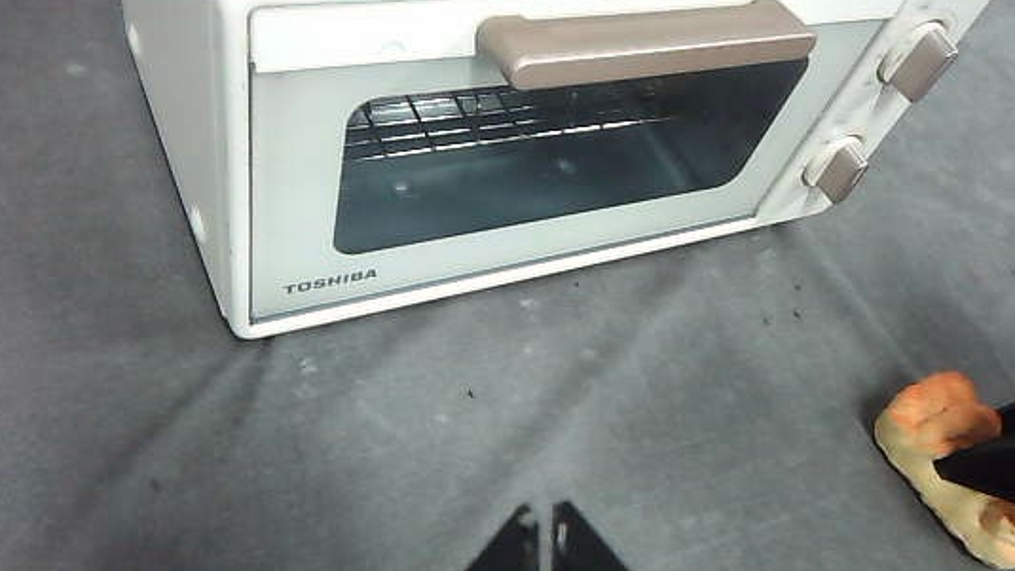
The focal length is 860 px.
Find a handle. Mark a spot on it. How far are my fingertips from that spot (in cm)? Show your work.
Where the fingertips would meet: pixel (546, 497), depth ≈ 13.3 cm
Handle: pixel (636, 46), depth ≈ 29.8 cm
Forward = object depth - fingertip depth = 29.8 - 13.3 = 16.5 cm
Right of the fingertips ≈ 3.1 cm
Down from the fingertips ≈ -12.3 cm
Total distance = sqrt(forward^2 + right^2 + down^2) = sqrt(16.5^2 + 3.1^2 + (-12.3)^2) = 20.8 cm
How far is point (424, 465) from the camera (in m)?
0.398
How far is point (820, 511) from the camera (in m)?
0.443
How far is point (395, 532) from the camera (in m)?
0.376
